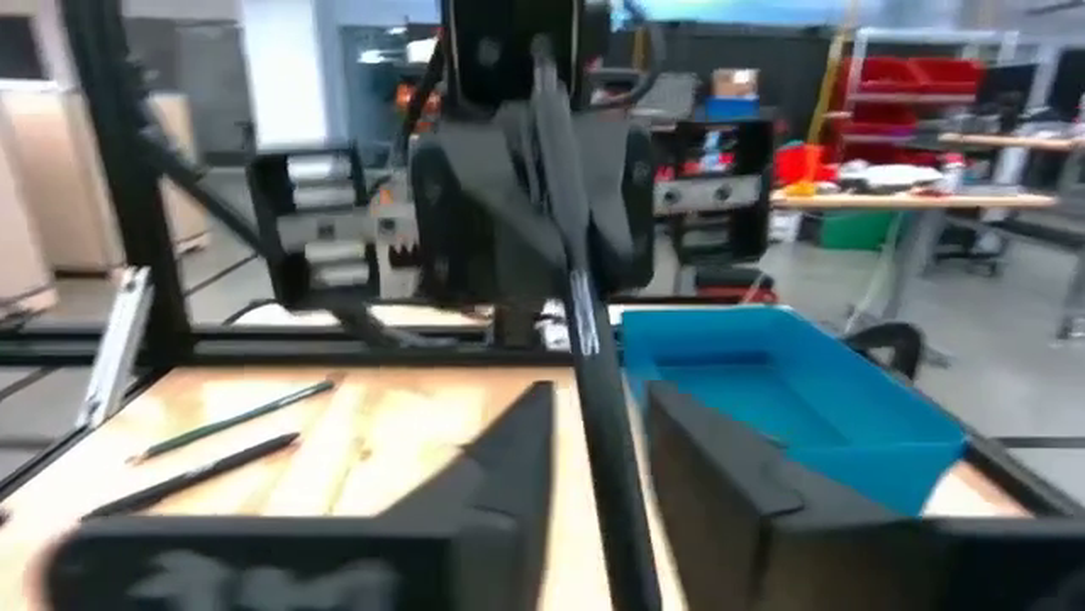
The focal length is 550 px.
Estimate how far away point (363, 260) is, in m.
0.20
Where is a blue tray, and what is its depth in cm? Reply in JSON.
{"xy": [748, 357], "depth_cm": 58.8}
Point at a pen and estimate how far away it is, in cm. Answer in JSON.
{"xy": [141, 499], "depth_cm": 36.9}
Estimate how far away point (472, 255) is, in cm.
16.9
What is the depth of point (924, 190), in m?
2.40
